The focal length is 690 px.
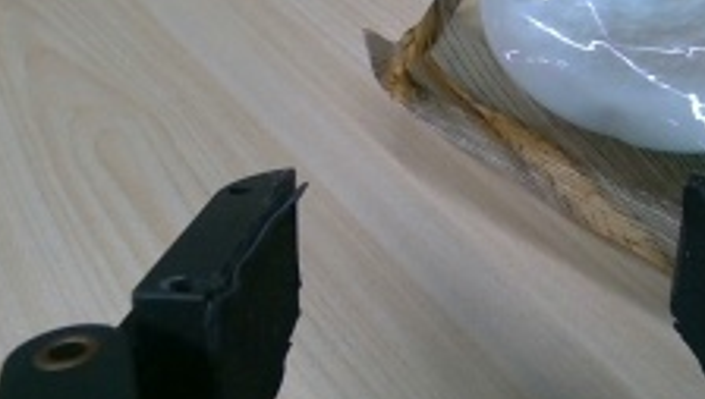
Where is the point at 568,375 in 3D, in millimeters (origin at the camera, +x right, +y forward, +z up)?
(43, 135, -35)

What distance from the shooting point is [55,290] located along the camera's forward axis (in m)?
0.184

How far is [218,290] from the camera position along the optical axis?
70mm

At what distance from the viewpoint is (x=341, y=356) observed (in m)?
0.152

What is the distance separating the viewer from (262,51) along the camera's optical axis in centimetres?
20.3

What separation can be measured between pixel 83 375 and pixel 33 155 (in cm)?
16.3

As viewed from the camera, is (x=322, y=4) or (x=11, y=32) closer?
(x=322, y=4)

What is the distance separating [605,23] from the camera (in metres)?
0.134

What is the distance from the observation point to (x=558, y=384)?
13.5 cm

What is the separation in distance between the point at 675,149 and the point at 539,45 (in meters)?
0.035

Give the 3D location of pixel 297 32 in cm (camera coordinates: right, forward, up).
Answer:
(-1.6, 20.2, 4.9)

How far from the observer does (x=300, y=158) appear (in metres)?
0.180

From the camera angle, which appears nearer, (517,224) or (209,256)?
(209,256)

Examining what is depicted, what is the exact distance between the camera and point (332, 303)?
6.24 inches

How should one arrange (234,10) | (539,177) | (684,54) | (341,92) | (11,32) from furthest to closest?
(11,32) → (234,10) → (341,92) → (539,177) → (684,54)

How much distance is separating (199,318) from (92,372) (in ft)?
0.034

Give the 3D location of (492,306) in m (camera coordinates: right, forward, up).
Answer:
(0.030, 0.147, -0.023)

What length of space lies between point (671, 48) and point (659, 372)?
6.4 cm

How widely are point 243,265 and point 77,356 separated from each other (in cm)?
1.8

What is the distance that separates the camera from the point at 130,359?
6.8 centimetres

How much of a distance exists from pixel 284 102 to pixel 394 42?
36mm

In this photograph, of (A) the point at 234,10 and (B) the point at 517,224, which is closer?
(B) the point at 517,224

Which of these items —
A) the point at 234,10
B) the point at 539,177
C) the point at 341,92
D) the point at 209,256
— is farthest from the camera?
the point at 234,10
